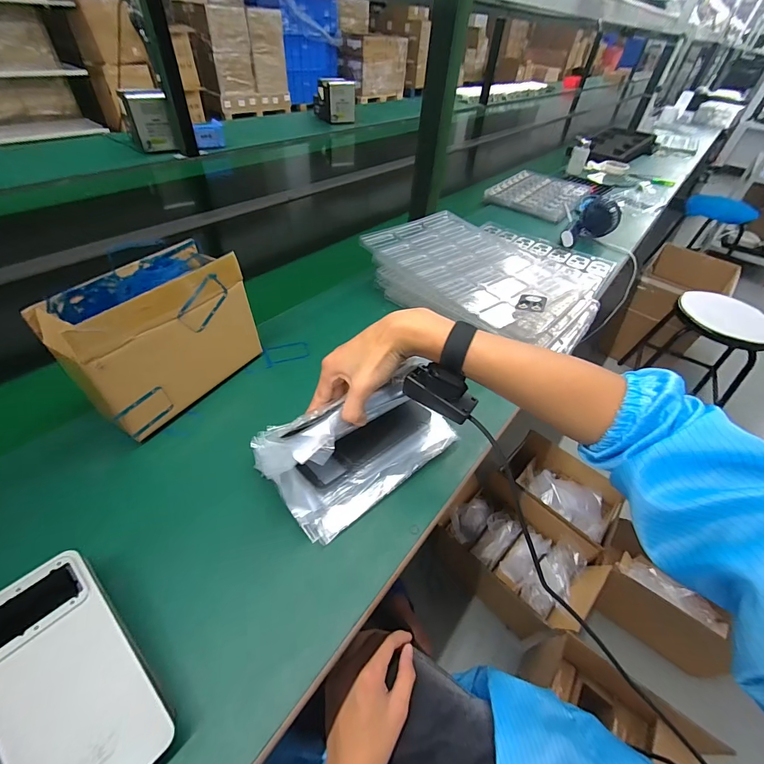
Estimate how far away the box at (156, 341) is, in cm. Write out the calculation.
Edge pixels: (69, 378), (234, 254)
Physical span ≈ 24.4 cm
Span in the image = √((234 - 69)² + (378 - 254)²) = 206 px
Focal length ≈ 360 px
Distance from the camera = focal length · physical span / span in the image = 360 · 24.4 / 206 = 42.6 cm
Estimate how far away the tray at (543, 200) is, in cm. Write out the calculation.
Edge pixels: (489, 187), (576, 208)
Physical span ≈ 26.6 cm
Span in the image = √((576 - 489)² + (208 - 187)²) = 89 px
Distance from the camera = focal length · physical span / span in the image = 360 · 26.6 / 89 = 107.6 cm
